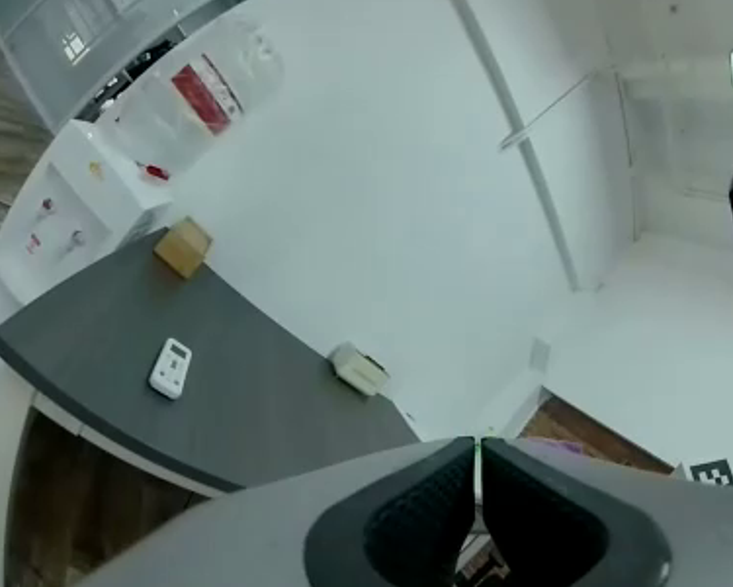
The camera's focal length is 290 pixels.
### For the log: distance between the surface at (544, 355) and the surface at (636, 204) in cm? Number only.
155

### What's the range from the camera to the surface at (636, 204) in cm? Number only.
168

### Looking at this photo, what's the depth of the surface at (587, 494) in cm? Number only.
5

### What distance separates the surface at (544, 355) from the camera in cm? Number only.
172

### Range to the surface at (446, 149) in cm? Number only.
116

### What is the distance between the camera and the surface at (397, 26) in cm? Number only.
92

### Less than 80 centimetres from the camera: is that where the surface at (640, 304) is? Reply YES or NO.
NO

